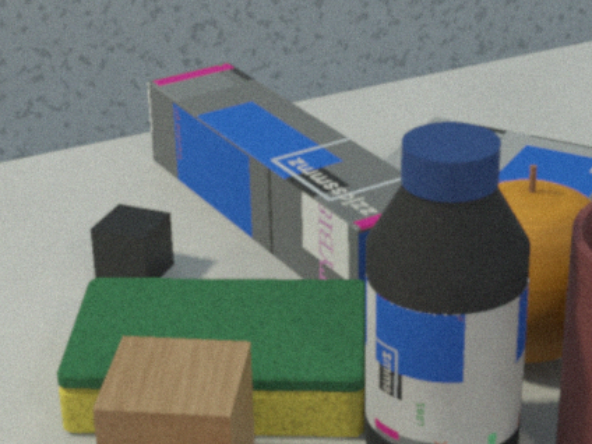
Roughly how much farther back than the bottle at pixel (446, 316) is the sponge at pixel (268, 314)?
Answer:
Depth difference is 3.3 inches.
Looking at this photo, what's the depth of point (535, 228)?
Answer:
It's about 20.3 inches away.
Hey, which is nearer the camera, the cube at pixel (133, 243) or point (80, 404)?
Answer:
Going with point (80, 404).
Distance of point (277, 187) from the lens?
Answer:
It's about 23.8 inches away.
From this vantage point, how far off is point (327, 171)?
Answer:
23.7 inches or so.
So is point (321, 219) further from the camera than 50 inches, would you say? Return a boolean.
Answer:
false
